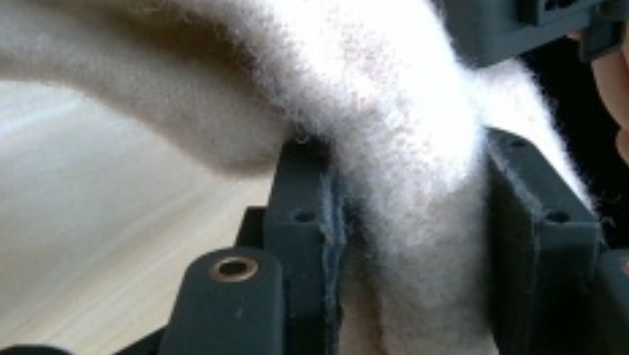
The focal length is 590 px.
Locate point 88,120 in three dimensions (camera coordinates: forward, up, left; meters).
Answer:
(0.281, 0.027, 0.105)

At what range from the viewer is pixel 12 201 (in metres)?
0.25

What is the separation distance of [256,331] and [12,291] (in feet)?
0.67

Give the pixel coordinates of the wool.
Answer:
(226, 17)

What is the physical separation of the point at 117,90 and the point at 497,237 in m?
0.07

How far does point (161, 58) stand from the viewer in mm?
97

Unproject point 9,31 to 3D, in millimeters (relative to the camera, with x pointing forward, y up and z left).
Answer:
(96, 24, 49)

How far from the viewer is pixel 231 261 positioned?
0.07 metres

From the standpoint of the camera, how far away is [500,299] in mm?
88

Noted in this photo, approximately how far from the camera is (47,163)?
26.2 cm

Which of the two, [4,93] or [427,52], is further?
[4,93]

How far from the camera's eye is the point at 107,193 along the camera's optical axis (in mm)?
272

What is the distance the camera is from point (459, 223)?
3.45 inches

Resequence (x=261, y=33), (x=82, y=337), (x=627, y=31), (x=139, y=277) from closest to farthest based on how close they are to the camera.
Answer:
1. (x=261, y=33)
2. (x=627, y=31)
3. (x=82, y=337)
4. (x=139, y=277)

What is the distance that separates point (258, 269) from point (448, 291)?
1.31 inches

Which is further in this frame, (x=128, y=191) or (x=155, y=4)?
(x=128, y=191)

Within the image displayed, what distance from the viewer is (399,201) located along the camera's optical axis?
0.09 metres
